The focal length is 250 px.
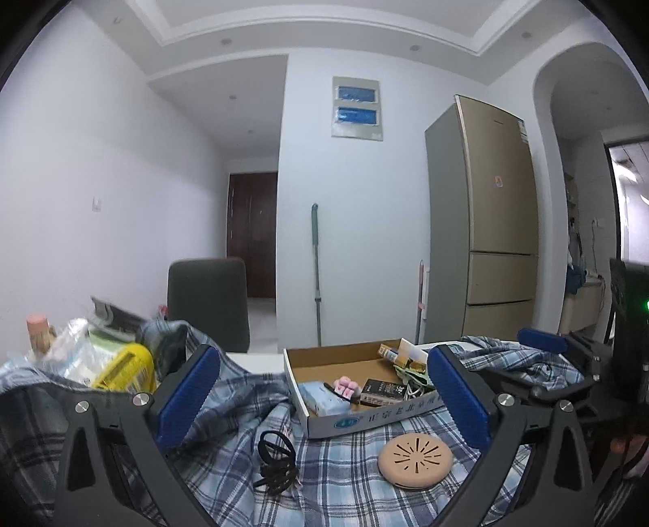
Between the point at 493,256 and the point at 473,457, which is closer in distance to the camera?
the point at 473,457

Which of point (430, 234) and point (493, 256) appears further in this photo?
point (430, 234)

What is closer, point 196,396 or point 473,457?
point 196,396

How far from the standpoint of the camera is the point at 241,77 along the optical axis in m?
1.568

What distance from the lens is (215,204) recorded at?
3.458 meters

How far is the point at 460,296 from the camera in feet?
3.631

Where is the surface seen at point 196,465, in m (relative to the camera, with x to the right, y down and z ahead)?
(-0.133, 0.200, 0.175)

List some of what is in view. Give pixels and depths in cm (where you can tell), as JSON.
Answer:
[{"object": "yellow pack", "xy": [122, 369], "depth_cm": 17.2}, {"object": "shallow cardboard box", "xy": [365, 422], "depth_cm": 26.5}, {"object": "blue plaid shirt", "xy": [345, 478], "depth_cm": 19.1}, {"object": "black looped band", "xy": [276, 458]}, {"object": "round beige vented disc", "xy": [415, 460], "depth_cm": 19.3}, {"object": "pink-capped bottle", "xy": [39, 333]}]

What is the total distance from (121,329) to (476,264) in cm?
130.5

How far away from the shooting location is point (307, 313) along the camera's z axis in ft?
4.903

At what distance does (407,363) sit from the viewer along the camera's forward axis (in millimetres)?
380

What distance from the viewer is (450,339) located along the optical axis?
1190mm

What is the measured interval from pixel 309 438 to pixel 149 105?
2.539 meters

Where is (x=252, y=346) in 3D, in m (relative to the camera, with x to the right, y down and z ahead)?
(-0.730, 0.742, 2.390)

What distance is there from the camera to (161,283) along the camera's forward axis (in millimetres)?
2071

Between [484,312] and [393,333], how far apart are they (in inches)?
25.14

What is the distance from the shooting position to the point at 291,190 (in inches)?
55.87

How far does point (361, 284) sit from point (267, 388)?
4.032 feet
